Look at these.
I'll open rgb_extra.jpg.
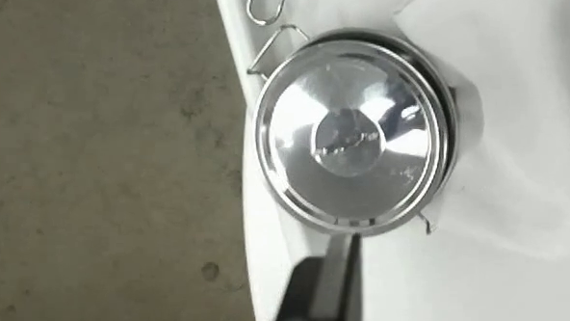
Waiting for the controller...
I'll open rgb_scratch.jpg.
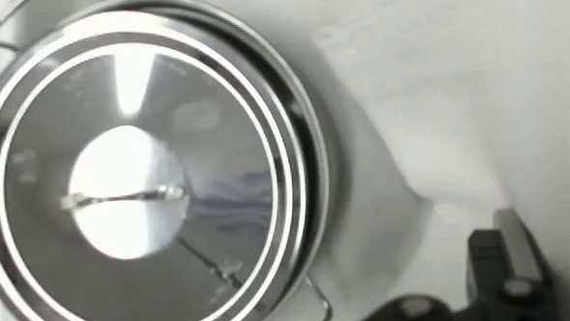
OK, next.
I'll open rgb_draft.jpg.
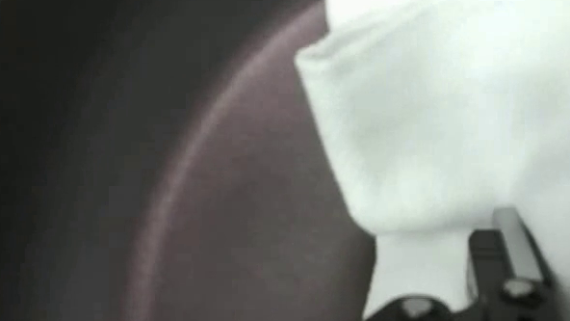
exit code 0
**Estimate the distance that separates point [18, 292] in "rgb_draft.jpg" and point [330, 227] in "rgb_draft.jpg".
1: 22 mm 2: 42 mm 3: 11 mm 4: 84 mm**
4: 84 mm

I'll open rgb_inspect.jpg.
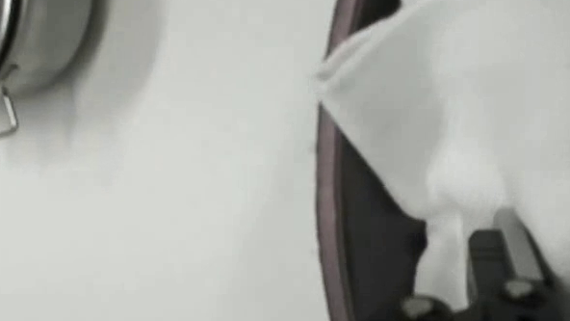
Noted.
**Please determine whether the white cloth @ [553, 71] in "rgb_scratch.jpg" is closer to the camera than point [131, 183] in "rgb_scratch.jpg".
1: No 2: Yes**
2: Yes

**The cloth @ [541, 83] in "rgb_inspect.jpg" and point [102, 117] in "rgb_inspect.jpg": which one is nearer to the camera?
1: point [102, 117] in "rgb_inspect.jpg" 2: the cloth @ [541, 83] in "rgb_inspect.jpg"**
2: the cloth @ [541, 83] in "rgb_inspect.jpg"

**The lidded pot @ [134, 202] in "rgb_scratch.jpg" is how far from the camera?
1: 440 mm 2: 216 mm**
2: 216 mm

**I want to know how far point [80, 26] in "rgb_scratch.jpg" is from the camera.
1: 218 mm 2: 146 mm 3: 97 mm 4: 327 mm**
1: 218 mm

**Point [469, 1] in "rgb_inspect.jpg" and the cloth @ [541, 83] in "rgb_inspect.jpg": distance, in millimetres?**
24 mm

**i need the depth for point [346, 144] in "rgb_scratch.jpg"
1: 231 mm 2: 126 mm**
1: 231 mm

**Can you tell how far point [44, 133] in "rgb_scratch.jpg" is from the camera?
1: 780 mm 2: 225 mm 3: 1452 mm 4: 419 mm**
2: 225 mm

